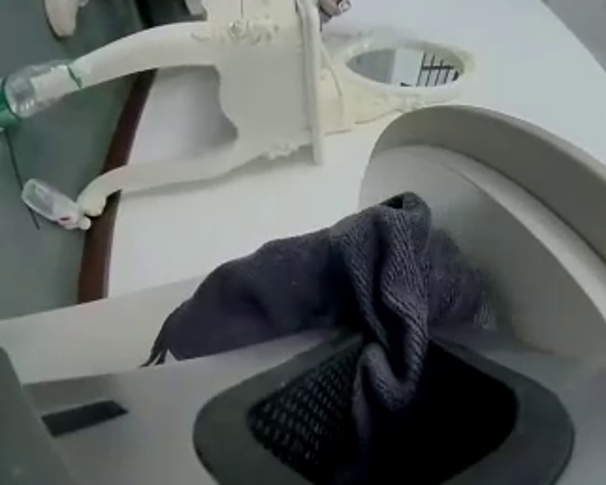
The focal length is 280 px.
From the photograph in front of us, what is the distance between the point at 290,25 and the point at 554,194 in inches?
23.84

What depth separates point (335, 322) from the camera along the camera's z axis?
11.2 centimetres

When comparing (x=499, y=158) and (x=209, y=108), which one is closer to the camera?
(x=499, y=158)

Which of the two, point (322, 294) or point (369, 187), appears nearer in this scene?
point (322, 294)

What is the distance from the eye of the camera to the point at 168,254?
30.80 inches

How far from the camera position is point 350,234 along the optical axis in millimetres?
107

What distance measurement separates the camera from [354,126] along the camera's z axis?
90.9cm

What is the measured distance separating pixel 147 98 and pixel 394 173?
1.30 meters

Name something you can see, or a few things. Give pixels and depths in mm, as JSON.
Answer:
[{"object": "cloth", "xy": [352, 296], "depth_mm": 104}]

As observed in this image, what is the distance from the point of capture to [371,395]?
0.09 m

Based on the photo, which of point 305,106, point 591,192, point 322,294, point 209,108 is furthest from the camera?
point 209,108

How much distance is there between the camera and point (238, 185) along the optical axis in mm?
848

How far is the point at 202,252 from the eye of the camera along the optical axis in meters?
0.77

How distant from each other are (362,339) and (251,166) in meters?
0.84

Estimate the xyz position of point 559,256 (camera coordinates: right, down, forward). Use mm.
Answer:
(77, 8, 65)

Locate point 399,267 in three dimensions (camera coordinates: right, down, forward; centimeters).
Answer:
(3.3, 1.0, 9.7)

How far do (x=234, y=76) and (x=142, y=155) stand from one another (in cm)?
56.7

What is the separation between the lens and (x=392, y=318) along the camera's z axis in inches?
3.69
